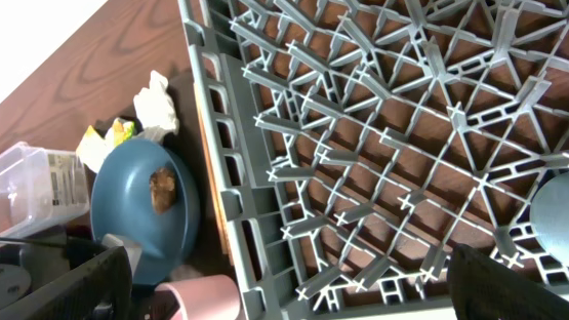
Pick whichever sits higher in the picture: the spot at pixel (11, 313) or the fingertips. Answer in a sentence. The fingertips are higher in the picture.
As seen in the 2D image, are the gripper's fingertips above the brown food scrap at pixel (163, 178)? No.
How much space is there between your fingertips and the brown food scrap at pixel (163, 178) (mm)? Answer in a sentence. The straight-line distance between the gripper tips and the brown food scrap at pixel (163, 178) is 415 millimeters.
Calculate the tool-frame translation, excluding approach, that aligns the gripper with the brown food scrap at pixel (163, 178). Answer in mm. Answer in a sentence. The in-plane displacement from the gripper axis to the brown food scrap at pixel (163, 178) amounts to 185 millimeters to the left and 157 millimeters down.
